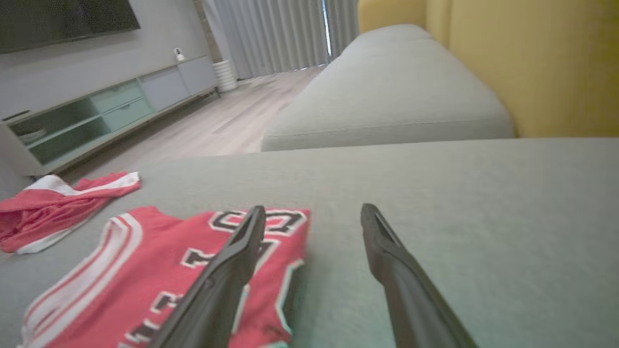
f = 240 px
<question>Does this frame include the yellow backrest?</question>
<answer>yes</answer>
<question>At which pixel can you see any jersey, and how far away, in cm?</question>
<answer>(159, 252), 16.8 cm</answer>
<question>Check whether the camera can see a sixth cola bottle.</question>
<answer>no</answer>
